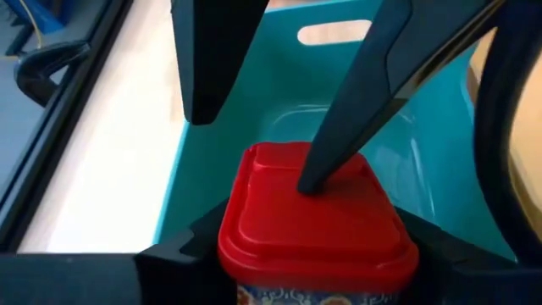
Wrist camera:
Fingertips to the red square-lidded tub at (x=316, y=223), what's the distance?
Approximately 44 millimetres.
